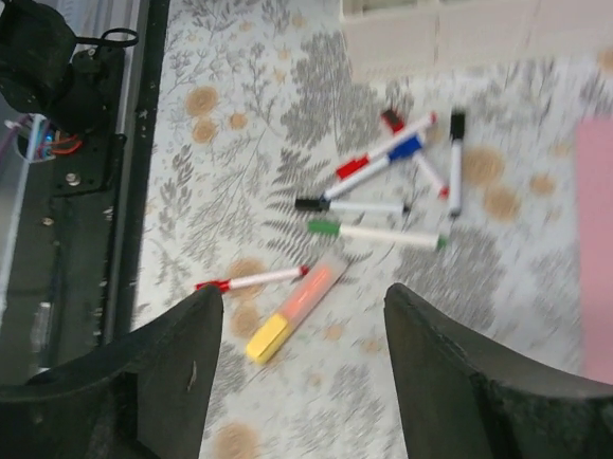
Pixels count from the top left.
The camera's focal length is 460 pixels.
The photo places the point at (14, 216) at a depth of 51.9 cm.
The 3D distance between the point at (110, 440) and the point at (323, 304) comes to 34.5 cm.
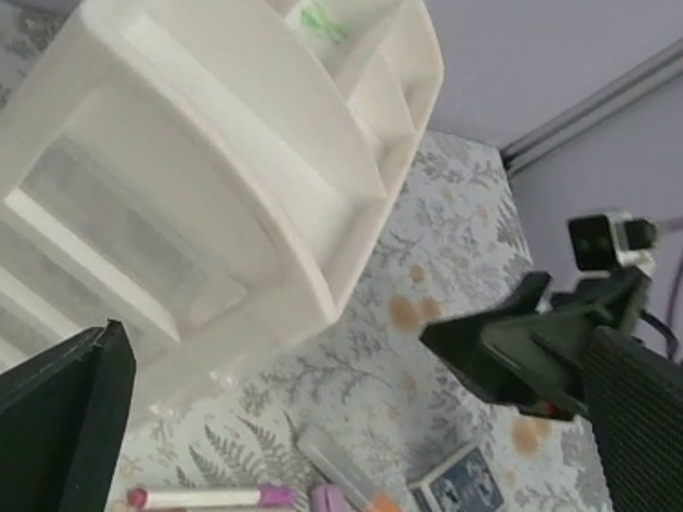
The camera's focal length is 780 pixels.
The photo places the point at (465, 456) at a depth of 69.0 cm.
The 3D distance between the point at (51, 336) and the point at (465, 456) comes to 39.9 cm.
